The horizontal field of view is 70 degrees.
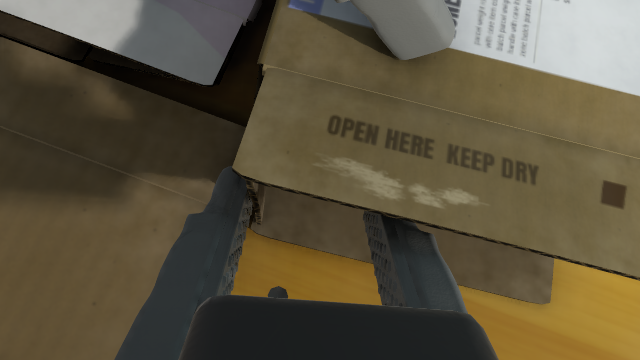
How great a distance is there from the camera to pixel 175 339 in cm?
8.4

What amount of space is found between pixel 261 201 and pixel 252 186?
0.034 m

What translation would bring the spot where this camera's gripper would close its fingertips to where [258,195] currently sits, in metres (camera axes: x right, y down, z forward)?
(-0.016, 0.000, -0.018)

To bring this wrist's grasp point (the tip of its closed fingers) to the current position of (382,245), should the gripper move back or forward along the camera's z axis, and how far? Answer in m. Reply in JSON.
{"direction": "back", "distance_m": 0.036}

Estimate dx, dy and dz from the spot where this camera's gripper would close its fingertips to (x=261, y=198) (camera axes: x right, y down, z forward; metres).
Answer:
(-0.017, 0.002, -0.003)

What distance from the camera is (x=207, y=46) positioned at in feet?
0.632

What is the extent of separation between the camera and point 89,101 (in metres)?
0.196

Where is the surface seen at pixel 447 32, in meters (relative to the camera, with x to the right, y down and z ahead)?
(0.034, -0.040, 0.124)

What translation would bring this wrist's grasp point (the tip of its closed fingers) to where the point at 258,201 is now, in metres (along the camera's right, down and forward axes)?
(-0.017, 0.002, -0.017)

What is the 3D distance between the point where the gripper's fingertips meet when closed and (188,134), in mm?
63

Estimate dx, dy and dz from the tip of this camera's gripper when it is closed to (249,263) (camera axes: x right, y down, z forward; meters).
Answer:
(-0.027, 0.031, 0.029)

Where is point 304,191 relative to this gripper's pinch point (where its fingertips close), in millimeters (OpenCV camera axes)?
(0, -2, -51)

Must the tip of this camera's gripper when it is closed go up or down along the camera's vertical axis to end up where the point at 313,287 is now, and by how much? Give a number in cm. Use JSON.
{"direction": "down", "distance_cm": 4.1}

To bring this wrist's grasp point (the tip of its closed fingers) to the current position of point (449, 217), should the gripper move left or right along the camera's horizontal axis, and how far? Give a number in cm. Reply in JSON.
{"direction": "right", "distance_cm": 3.7}

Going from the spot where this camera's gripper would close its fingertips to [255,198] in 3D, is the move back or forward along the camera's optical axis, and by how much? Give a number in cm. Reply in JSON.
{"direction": "back", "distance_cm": 2.1}

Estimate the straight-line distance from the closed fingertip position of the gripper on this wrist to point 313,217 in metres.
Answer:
0.036

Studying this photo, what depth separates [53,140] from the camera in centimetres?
19.0

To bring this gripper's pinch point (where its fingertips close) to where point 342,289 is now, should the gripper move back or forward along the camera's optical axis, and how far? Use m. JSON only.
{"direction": "forward", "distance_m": 0.029}
